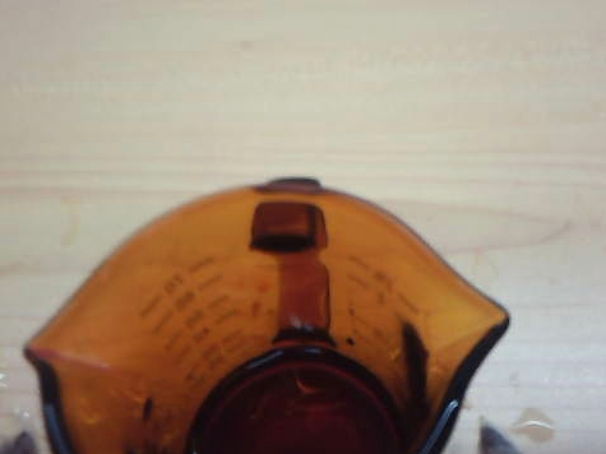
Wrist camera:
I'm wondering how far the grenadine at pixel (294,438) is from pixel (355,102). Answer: 0.128 m
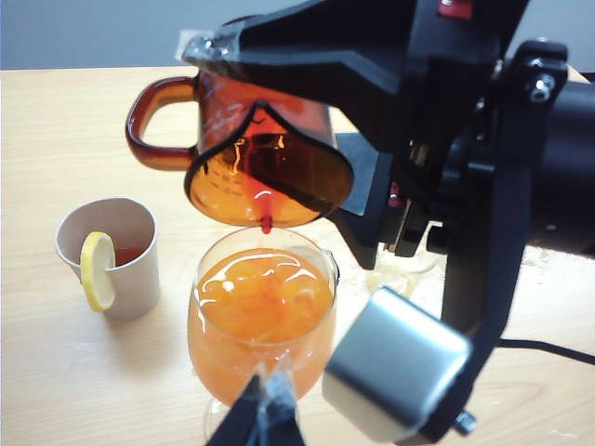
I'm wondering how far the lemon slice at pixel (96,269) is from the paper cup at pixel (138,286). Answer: 0.057 m
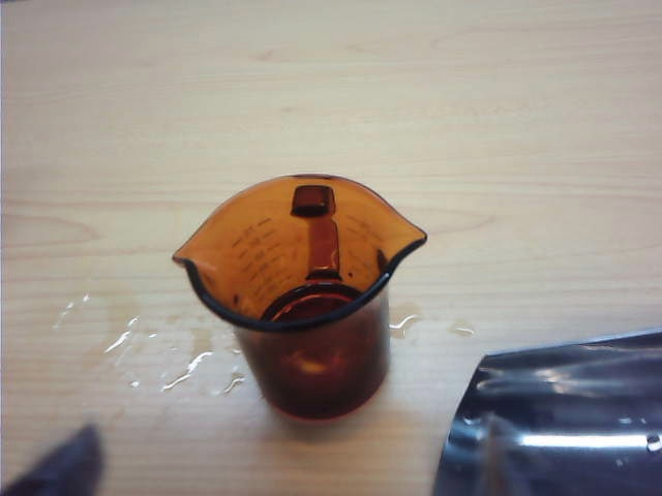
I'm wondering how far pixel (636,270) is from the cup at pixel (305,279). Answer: 0.132 m
